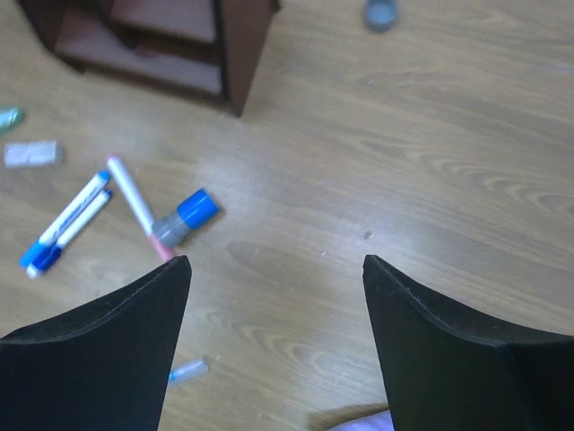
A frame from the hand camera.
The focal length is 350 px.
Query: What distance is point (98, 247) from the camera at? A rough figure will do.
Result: Approximately 35 centimetres
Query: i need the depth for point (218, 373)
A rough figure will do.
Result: Approximately 33 centimetres
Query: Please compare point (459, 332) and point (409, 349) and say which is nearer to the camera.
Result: Point (459, 332)
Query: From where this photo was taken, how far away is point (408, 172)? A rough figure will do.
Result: Approximately 34 centimetres
